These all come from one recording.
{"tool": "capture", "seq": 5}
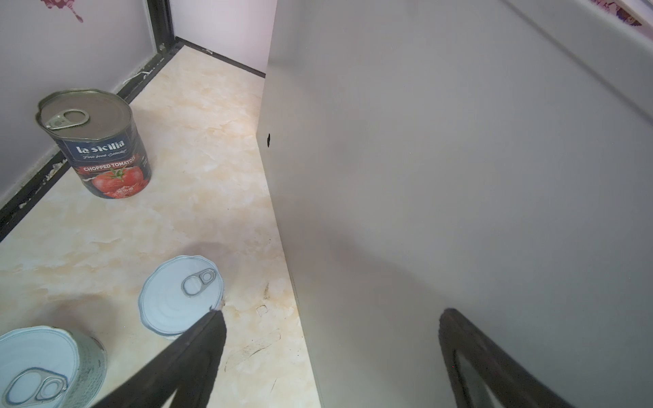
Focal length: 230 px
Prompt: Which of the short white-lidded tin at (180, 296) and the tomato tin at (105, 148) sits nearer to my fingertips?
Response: The short white-lidded tin

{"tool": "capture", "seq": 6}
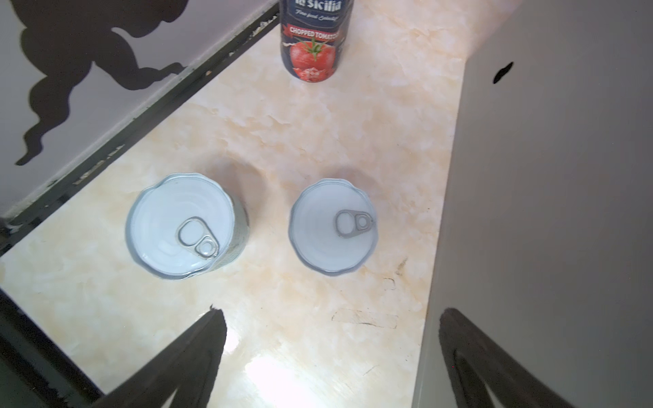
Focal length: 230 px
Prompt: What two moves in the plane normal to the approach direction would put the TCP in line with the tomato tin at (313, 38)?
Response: Left: 0.013 m and up: 0.114 m

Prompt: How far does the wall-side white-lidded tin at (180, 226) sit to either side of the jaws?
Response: Left: 0.108 m

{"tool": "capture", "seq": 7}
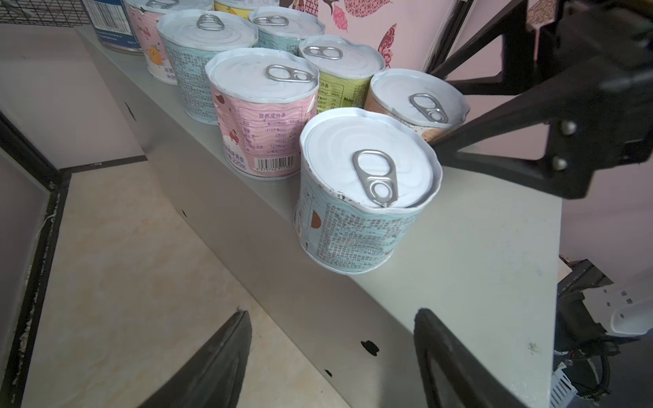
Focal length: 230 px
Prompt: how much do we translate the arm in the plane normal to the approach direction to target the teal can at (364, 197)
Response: Right: 0.016 m and up: 0.041 m

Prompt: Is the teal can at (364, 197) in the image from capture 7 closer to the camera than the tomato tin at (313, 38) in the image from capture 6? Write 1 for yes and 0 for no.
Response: 1

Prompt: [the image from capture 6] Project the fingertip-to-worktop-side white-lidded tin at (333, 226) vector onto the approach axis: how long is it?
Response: Approx. 0.093 m

